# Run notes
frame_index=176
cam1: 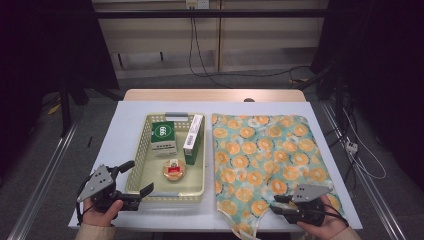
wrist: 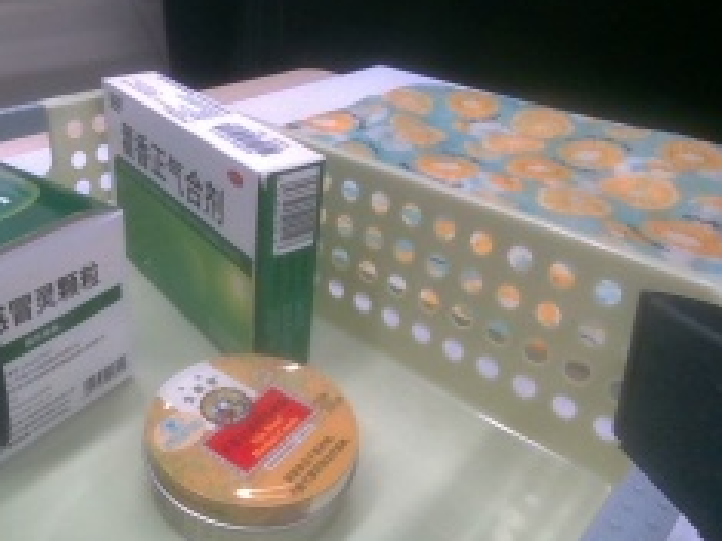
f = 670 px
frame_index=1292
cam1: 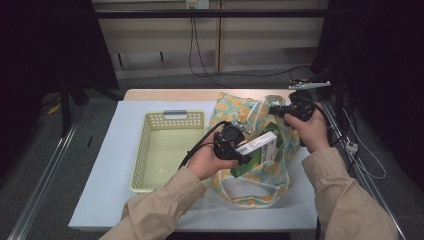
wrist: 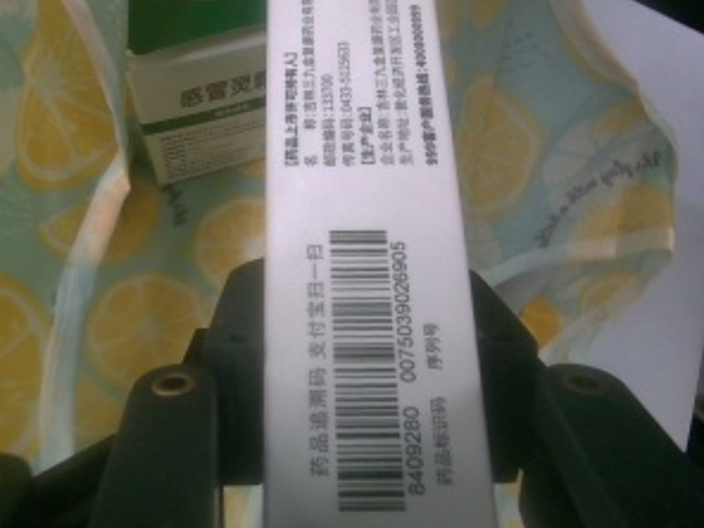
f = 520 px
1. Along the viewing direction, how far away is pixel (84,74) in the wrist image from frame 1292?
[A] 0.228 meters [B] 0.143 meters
A
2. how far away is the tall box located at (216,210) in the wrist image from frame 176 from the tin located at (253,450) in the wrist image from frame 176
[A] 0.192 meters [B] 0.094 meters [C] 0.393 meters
B
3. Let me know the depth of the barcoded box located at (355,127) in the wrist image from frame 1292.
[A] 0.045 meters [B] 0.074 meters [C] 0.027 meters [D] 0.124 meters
B
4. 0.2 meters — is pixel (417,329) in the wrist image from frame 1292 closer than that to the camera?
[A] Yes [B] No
A
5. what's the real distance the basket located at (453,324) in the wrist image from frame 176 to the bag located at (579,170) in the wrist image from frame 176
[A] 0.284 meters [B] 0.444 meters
A
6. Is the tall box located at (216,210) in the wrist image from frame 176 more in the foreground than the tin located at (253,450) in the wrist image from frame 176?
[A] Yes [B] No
B
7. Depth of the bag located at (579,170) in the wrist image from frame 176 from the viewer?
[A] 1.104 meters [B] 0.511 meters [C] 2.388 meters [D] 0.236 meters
B
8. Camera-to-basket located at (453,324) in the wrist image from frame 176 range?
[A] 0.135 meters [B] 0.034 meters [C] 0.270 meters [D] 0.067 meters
C
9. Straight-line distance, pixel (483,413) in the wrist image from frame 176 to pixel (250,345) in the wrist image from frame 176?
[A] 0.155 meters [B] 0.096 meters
B
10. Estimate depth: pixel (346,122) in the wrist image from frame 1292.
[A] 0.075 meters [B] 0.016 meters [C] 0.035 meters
A
